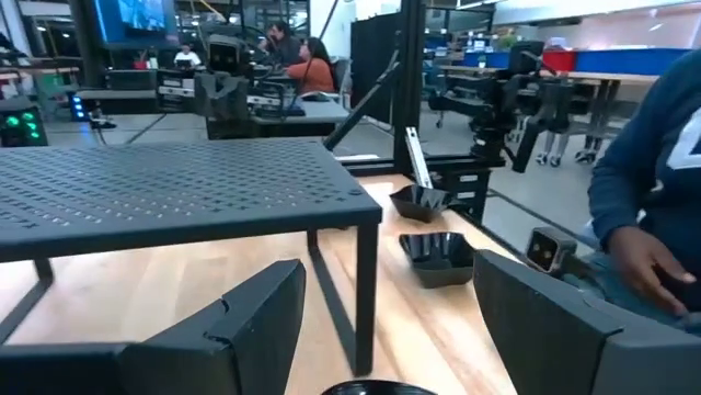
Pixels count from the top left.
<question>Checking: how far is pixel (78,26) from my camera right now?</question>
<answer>Around 95.8 centimeters.</answer>
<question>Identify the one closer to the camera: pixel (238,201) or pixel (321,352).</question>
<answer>Pixel (238,201).</answer>
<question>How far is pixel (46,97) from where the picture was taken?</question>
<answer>Around 370.8 centimeters.</answer>
